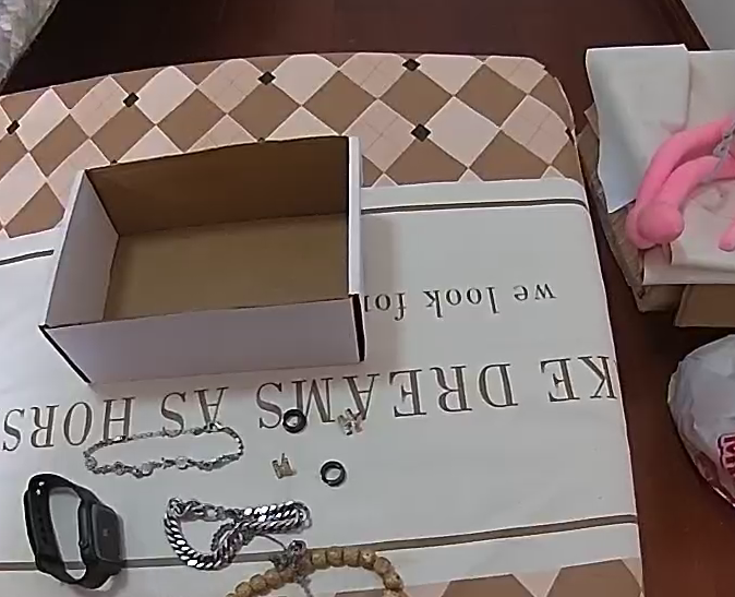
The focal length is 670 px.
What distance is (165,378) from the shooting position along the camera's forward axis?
0.405m

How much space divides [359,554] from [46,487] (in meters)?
0.197

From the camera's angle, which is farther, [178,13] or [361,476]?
[178,13]

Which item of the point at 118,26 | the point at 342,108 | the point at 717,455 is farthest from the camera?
the point at 118,26

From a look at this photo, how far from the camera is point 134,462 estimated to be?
1.232 feet

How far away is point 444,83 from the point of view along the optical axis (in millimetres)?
541

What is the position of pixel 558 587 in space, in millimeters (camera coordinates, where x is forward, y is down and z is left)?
(323, 152, -101)

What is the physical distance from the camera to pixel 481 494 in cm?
35.4

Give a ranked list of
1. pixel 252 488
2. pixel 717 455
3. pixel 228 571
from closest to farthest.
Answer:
pixel 228 571 → pixel 252 488 → pixel 717 455

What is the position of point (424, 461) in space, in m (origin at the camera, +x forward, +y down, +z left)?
(0.367, 0.090, -0.032)

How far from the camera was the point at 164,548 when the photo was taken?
0.346 meters

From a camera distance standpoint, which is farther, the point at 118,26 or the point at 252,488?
the point at 118,26

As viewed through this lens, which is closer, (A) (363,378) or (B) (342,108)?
(A) (363,378)

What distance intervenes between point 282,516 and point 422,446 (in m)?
0.088

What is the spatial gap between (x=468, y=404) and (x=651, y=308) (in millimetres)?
584

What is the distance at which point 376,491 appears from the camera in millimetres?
358

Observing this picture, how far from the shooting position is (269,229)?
1.506ft

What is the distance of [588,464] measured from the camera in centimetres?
36.0

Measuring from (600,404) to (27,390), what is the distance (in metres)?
0.367

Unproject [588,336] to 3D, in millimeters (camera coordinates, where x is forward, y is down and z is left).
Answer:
(405, 22, -137)

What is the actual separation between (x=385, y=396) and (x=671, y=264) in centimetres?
49.5

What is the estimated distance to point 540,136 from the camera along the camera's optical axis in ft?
1.648

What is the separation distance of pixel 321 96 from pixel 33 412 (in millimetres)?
325
